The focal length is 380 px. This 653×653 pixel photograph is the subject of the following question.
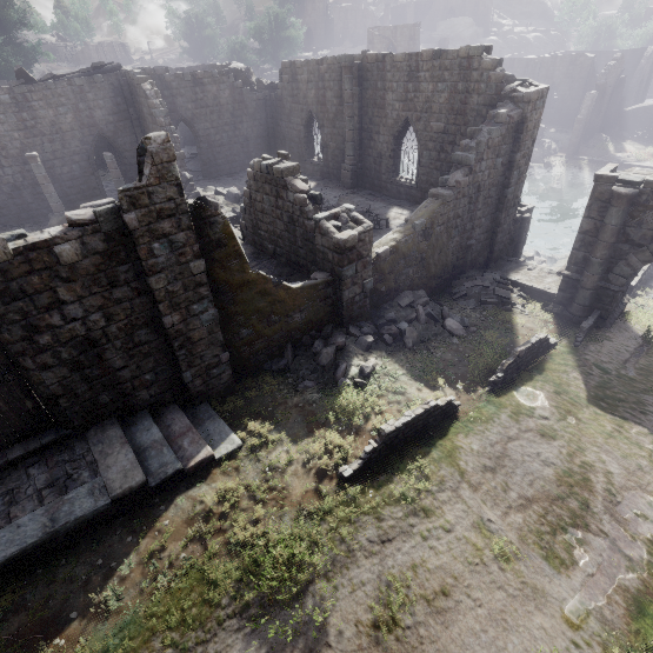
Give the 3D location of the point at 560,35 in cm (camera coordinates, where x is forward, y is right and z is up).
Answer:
(7499, 4647, 5763)

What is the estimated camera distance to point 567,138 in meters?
42.7

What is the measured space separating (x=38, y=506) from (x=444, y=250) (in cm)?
1539

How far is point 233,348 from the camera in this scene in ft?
36.4

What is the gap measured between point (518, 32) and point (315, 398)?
94.3m

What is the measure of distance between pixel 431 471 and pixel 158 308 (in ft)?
24.8

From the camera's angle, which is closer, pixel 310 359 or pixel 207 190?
pixel 310 359

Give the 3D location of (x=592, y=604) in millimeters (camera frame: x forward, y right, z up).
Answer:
(6664, 4701, -4908)

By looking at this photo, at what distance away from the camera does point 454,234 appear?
52.7 feet

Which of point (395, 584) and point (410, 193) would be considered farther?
point (410, 193)

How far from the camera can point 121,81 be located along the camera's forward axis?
72.7ft

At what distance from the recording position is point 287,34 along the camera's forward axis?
70193mm

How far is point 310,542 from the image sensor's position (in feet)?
24.9

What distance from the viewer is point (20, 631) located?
663 cm

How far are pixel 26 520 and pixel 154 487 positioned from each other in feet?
7.81

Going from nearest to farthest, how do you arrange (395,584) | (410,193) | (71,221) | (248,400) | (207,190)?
1. (395,584)
2. (71,221)
3. (248,400)
4. (410,193)
5. (207,190)

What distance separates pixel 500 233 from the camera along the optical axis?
1793 cm

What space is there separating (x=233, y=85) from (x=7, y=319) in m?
25.3

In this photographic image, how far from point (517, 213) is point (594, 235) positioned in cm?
464

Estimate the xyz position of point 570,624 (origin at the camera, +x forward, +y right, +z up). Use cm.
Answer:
(642, 415, -507)

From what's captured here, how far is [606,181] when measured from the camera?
12934 millimetres

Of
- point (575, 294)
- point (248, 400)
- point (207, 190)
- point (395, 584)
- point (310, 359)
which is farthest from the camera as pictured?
point (207, 190)

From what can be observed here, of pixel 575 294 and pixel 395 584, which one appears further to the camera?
pixel 575 294
